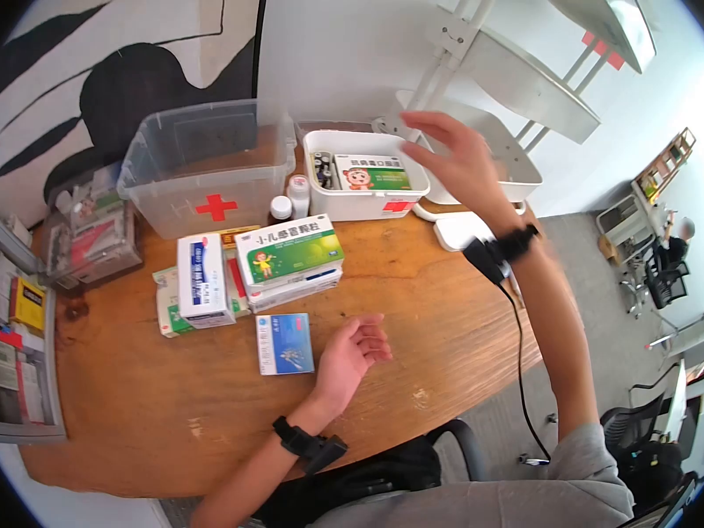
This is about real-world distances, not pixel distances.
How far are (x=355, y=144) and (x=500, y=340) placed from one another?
0.49 m

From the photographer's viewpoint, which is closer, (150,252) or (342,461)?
(342,461)

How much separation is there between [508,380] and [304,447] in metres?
0.42

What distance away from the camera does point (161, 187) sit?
0.36m

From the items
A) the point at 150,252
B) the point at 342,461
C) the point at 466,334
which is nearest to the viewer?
the point at 342,461

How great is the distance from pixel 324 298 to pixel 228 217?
21.0cm

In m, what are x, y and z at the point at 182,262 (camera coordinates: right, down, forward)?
(-0.211, -0.002, 0.289)

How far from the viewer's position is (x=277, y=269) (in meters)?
0.34

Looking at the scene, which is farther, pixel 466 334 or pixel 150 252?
pixel 466 334

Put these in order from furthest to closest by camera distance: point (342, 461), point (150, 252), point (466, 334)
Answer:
point (466, 334), point (150, 252), point (342, 461)

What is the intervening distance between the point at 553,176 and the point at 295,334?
184.0cm

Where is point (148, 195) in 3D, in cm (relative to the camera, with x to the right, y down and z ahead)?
(-35.8, -11.7, 36.4)

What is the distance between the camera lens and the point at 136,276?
36.1 cm

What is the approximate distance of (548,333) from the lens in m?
0.27

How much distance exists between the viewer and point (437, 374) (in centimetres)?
42.5

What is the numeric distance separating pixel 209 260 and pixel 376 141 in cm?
38.9

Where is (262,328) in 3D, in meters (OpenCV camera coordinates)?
(-0.130, 0.095, 0.372)

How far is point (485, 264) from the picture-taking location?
1.032ft

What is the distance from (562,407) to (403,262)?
0.38 metres

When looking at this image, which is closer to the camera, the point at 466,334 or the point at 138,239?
the point at 138,239

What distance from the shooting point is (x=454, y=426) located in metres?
0.50

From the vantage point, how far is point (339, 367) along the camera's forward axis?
1.061 feet

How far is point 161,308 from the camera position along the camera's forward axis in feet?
1.06
